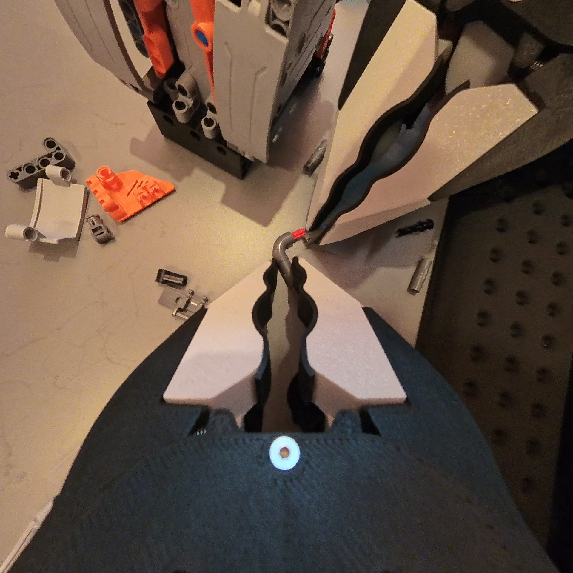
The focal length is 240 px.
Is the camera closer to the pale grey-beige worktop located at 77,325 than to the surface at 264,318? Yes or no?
no
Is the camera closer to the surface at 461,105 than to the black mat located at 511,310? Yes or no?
yes
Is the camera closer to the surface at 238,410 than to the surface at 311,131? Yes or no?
yes
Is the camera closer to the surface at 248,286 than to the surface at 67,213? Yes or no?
yes
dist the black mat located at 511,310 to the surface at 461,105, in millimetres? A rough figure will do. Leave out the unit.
129
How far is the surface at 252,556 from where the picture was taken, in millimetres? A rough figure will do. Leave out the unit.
37
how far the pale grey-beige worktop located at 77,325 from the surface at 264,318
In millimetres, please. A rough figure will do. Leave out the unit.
112
